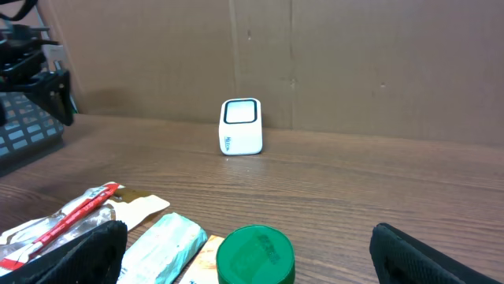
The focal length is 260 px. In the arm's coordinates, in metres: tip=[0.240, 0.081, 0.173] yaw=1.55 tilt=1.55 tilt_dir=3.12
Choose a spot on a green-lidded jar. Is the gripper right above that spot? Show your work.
Green-lidded jar: at (256, 249)
Going straight down, the gripper lands: below the picture
Error right in the picture ≈ -0.003 m
Error up in the picture ≈ 0.085 m
Picture right, in the arm's axes = (cos(yaw), sin(yaw)) = (cos(1.55), sin(1.55)) = (0.021, 1.000)
Picture up, in the arm's axes = (-sin(yaw), cos(yaw)) = (-1.000, 0.021)
Move = error right × picture right + error up × picture up = -0.003 × (0.021, 1.000) + 0.085 × (-1.000, 0.021) = (-0.085, -0.001) m
Target = tip + move = (0.240, 0.081) + (-0.085, -0.001) = (0.155, 0.080) m
Distance to move = √((-0.085)² + (-0.001)²) = 0.085 m
Lined up (within 0.02 m)? 0.085 ≥ 0.02, so no
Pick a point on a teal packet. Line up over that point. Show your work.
Teal packet: at (160, 253)
Going straight down, the gripper lands: below the picture
Error right in the picture ≈ -0.116 m
Error up in the picture ≈ 0.135 m
Picture right, in the arm's axes = (cos(yaw), sin(yaw)) = (cos(1.55), sin(1.55)) = (0.021, 1.000)
Picture up, in the arm's axes = (-sin(yaw), cos(yaw)) = (-1.000, 0.021)
Move = error right × picture right + error up × picture up = -0.116 × (0.021, 1.000) + 0.135 × (-1.000, 0.021) = (-0.137, -0.113) m
Target = tip + move = (0.240, 0.081) + (-0.137, -0.113) = (0.103, -0.032) m
Distance to move = √((-0.137)² + (-0.113)²) = 0.178 m
Already lined up (within 0.02 m)? 0.178 ≥ 0.02, so no
